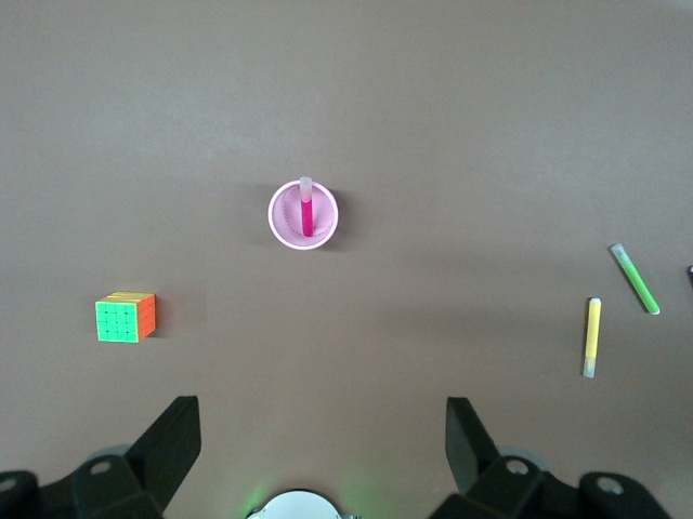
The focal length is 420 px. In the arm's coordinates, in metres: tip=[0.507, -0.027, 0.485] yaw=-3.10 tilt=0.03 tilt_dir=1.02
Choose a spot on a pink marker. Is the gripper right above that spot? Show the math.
Pink marker: pixel (304, 183)
Going straight down, the gripper lands at: (349, 267)
Error right in the image ≈ -0.051 m
Error up in the image ≈ 0.121 m
Image right, in the arm's axes = (cos(yaw), sin(yaw)) = (cos(-3.10), sin(-3.10)) = (-0.999, -0.042)
Image up, in the arm's axes = (-sin(yaw), cos(yaw)) = (0.042, -0.999)
Move = error right × image right + error up × image up = -0.051 × (-0.999, -0.042) + 0.121 × (0.042, -0.999) = (0.056, -0.119) m
Goal = tip + move = (0.507, -0.027) + (0.056, -0.119) = (0.563, -0.146) m
Distance to move = √(0.056² + (-0.119)²) = 0.132 m
Lined up (within 0.02 m)? 0.132 ≥ 0.02, so no
